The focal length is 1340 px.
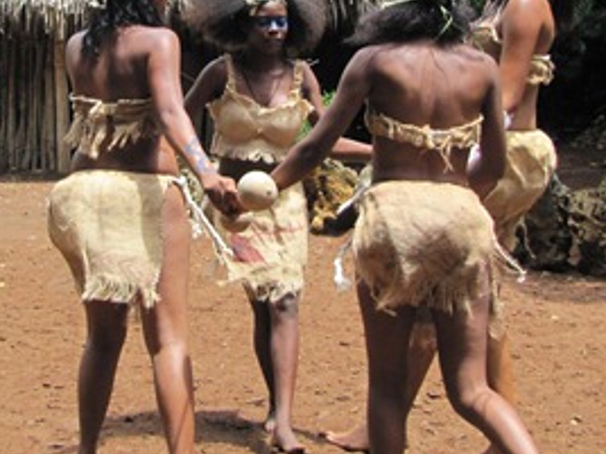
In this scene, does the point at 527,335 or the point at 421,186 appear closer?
the point at 421,186

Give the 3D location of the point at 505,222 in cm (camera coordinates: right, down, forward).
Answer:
(62, -2, 419)

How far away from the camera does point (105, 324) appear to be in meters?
3.72

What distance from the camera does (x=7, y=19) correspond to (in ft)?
35.8

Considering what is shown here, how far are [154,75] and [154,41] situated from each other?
0.11 m

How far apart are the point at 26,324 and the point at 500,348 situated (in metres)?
2.58

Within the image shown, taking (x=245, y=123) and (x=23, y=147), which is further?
(x=23, y=147)

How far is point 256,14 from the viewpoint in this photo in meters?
4.37

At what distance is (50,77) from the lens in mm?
11684

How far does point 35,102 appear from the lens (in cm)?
1174

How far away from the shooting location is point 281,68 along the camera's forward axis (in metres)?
4.50

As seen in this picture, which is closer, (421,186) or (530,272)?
(421,186)

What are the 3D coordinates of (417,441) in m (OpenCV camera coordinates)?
(0.37, 0.71, 4.53)

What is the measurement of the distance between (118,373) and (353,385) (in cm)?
91

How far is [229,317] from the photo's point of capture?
6.10 metres

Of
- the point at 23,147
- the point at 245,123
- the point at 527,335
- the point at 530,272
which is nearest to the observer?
the point at 245,123

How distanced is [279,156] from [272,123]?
0.40 ft

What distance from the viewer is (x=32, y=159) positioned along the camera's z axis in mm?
11771

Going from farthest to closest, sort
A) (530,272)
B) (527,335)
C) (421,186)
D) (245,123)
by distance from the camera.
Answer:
(530,272) → (527,335) → (245,123) → (421,186)

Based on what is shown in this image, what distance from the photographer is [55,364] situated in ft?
17.3

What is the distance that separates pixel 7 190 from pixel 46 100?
139cm

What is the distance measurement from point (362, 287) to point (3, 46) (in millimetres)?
8959

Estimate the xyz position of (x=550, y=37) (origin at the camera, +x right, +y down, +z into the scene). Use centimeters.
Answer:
(75, -58, 407)
